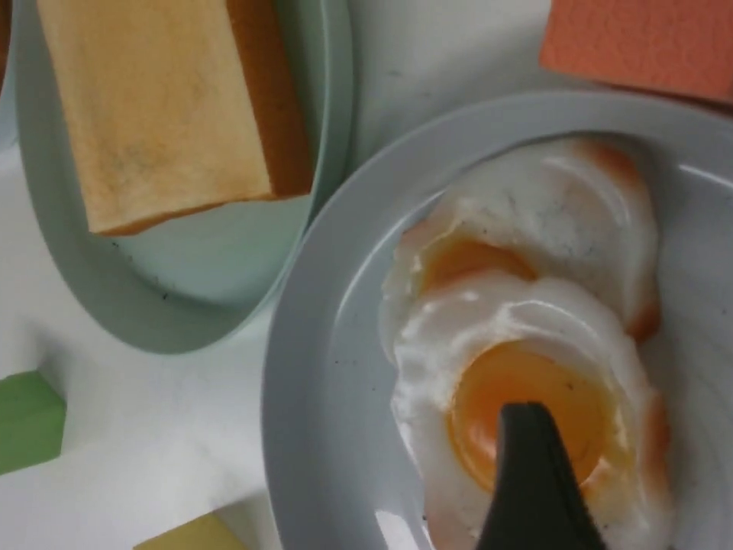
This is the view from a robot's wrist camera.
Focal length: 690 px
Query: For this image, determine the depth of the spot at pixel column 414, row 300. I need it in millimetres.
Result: It's 185 millimetres away.
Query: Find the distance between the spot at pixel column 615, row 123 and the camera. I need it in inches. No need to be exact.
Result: Around 6 inches.
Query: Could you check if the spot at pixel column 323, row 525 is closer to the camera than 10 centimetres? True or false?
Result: False
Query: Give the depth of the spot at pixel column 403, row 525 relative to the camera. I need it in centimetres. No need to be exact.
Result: Estimated at 21 centimetres.
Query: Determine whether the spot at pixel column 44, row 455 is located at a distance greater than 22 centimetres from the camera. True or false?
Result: True
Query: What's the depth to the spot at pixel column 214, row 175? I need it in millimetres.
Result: About 219 millimetres from the camera.
